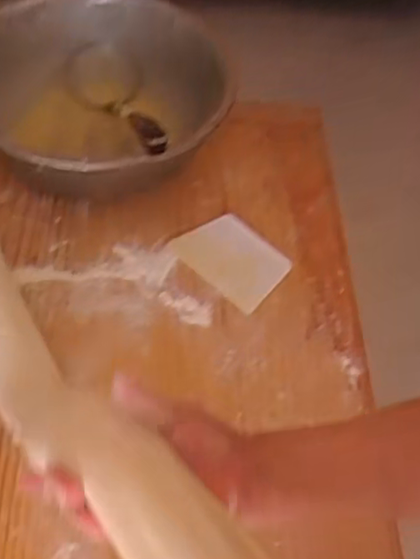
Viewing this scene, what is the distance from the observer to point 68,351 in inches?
24.65

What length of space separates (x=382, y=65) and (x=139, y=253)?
107.9cm

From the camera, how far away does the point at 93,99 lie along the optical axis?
2.833ft

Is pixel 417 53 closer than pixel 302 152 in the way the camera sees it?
No

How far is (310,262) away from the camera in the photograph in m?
0.732

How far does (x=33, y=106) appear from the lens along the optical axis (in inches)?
30.48

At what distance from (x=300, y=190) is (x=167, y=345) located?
27.0cm

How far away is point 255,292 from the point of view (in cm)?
70.6

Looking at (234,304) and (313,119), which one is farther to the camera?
(313,119)

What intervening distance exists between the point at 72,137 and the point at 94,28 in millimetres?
141

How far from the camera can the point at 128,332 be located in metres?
0.661

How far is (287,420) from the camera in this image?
2.028 feet

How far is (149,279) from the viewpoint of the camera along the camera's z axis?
71.2 centimetres

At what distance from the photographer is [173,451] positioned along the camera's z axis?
0.371 m

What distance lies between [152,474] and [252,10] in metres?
1.284

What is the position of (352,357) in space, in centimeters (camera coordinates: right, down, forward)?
(14.9, 8.5, 66.1)

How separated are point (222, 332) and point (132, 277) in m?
0.122

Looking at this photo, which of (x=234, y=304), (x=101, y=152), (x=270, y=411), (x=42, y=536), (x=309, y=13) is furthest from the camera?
(x=309, y=13)

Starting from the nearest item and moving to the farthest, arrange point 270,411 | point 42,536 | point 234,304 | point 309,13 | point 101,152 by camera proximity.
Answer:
point 42,536 < point 270,411 < point 234,304 < point 101,152 < point 309,13

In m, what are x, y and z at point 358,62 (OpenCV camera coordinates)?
(0.335, -0.477, 1.567)

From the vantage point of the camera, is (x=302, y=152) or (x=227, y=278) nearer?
(x=227, y=278)

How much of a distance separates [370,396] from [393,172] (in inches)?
44.10

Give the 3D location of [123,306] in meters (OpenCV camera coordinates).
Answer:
(-0.095, 0.032, 0.687)
